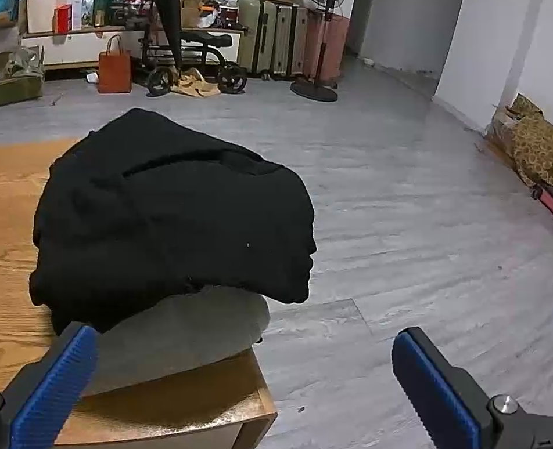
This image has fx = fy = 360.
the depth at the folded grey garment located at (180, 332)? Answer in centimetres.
It's roughly 31.6 cm from the lens.
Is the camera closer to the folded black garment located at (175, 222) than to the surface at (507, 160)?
yes
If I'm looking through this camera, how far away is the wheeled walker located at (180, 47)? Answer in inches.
79.7 in from the camera.
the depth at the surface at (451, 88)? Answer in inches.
Its depth is about 123.7 in.
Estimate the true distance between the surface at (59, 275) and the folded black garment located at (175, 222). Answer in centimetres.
Around 10.7 cm.
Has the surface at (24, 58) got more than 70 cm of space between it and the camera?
yes
